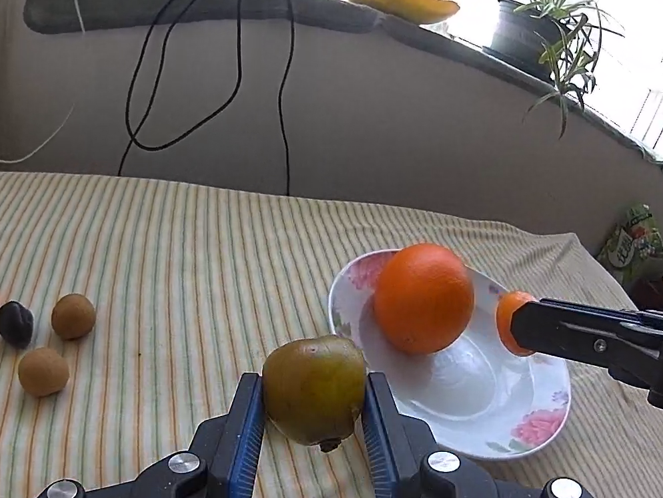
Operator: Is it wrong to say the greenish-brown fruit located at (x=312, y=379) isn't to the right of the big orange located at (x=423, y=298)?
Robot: no
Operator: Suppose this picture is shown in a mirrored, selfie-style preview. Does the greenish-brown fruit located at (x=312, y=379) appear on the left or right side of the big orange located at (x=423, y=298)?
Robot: right
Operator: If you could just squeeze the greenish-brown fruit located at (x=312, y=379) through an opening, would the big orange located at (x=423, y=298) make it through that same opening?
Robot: no
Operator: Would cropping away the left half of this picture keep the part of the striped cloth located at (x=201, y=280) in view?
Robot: no
